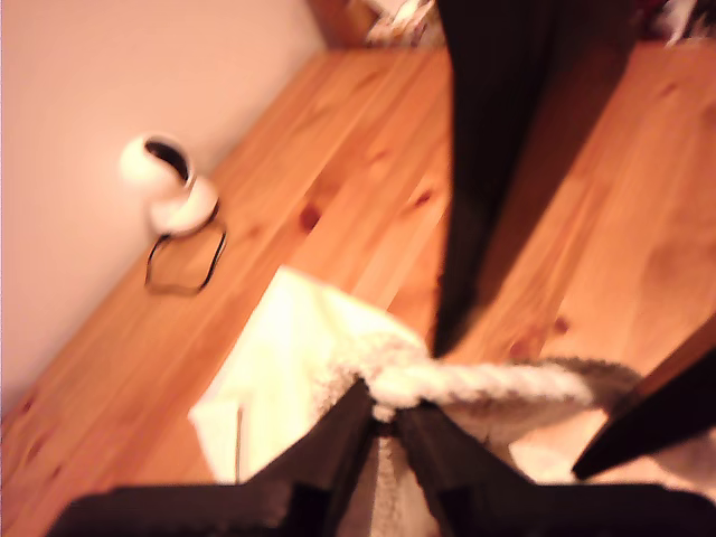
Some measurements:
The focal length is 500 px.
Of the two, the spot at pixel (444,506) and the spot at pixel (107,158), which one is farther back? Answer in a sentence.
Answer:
My answer is the spot at pixel (107,158).
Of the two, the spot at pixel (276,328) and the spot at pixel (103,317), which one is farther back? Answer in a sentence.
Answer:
My answer is the spot at pixel (103,317).
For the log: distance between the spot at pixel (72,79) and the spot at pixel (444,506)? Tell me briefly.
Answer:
Roughly 63.3 cm in a straight line.
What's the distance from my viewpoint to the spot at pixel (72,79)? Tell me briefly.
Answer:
55.0 cm, roughly.
